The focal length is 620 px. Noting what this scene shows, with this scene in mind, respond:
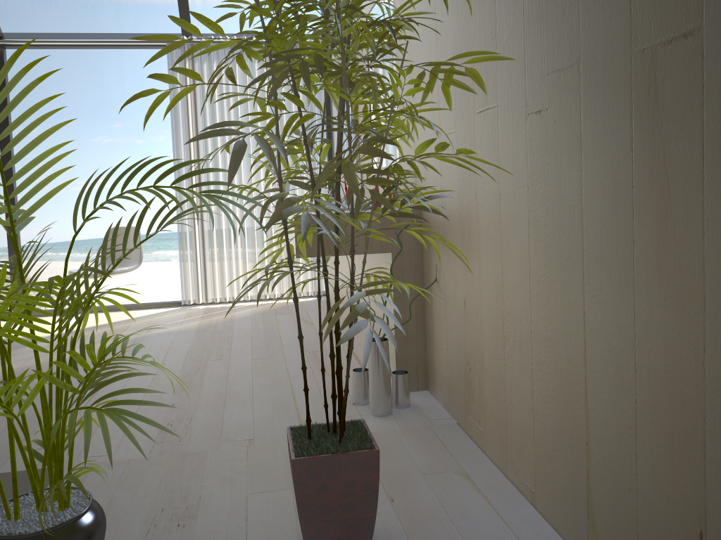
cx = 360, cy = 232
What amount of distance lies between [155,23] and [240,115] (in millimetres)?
11076

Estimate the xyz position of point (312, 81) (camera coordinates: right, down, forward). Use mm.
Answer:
(-116, -372, 1527)

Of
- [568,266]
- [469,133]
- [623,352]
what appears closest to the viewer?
[623,352]

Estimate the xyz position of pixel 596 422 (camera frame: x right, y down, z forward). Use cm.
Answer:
(51, 41, 134)

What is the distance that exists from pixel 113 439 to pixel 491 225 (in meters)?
1.55

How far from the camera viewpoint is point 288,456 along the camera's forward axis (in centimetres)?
204

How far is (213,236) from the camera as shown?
192 inches

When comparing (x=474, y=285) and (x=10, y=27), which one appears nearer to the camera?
(x=474, y=285)

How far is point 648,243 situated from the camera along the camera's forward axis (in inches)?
44.5

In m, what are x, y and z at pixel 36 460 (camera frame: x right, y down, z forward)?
(-1.09, 0.77, 2.09)

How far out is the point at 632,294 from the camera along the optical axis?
118 cm

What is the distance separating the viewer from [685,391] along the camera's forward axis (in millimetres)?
1053

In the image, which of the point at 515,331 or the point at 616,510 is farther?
the point at 515,331

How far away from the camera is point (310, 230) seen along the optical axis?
1479 mm

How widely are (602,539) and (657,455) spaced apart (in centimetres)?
32

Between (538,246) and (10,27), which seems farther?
(10,27)

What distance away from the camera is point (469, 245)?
6.73ft

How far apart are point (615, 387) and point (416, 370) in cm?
144

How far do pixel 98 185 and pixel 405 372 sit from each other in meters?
13.5

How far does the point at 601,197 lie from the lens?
4.17 ft

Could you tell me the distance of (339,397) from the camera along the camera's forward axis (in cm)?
152

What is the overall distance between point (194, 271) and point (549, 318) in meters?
3.82

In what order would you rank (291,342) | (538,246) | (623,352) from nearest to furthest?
1. (623,352)
2. (538,246)
3. (291,342)
